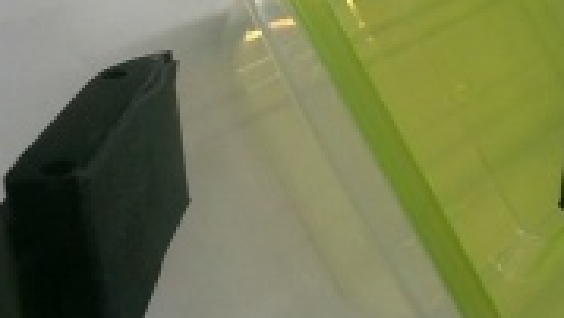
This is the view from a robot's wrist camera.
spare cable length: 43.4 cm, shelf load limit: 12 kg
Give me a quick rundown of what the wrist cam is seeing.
A black gripper finger comes in from the left over a pale surface. On the right there's a clear plastic item with a bright green area and a darker green strip along it, with some light glare at the top. The image is a bit blurry, and a bit of something dark shows at the right edge.
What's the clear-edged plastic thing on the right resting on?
A pale, whitish surface
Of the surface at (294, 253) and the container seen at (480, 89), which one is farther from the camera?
container seen at (480, 89)
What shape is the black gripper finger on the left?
Blocky, with a slanted top end
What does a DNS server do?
Translates domain names into IP addresses
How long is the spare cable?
The spare cable is 43.4 cm long.
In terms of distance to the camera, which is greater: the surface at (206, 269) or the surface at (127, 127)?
surface at (206, 269)
